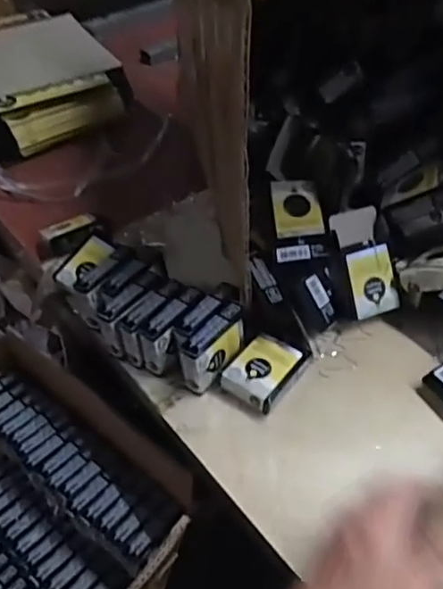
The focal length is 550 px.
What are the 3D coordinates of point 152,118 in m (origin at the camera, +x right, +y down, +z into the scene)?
(-0.105, -0.264, 0.877)

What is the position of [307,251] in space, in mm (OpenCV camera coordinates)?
(80, -39, 524)

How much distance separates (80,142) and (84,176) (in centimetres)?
9.4

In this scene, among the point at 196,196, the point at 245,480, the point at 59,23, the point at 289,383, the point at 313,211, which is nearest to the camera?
the point at 245,480

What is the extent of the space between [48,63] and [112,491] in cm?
65.5

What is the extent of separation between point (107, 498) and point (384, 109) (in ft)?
1.532

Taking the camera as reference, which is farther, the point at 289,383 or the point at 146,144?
the point at 146,144

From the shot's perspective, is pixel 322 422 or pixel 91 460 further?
pixel 91 460

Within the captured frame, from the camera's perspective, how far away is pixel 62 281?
0.573 metres

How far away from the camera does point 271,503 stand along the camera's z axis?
0.414 metres

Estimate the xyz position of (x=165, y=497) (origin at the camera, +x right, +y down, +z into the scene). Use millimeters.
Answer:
(-56, 202, 531)

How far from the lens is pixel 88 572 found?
0.540 m

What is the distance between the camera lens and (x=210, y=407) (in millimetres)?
487

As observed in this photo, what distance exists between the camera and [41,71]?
0.859m

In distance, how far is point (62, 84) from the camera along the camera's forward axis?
2.757ft

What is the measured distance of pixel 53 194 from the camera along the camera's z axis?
2.490ft

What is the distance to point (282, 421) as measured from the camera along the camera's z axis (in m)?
0.464

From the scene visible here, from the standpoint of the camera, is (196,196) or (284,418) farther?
(196,196)

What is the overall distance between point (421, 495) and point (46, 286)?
46.5 cm

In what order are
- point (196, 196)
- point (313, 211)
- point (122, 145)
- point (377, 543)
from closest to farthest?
point (377, 543), point (313, 211), point (196, 196), point (122, 145)

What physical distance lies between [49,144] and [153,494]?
54.0cm

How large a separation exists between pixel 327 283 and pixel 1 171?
506 millimetres

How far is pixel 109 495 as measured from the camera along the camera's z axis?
0.544 metres
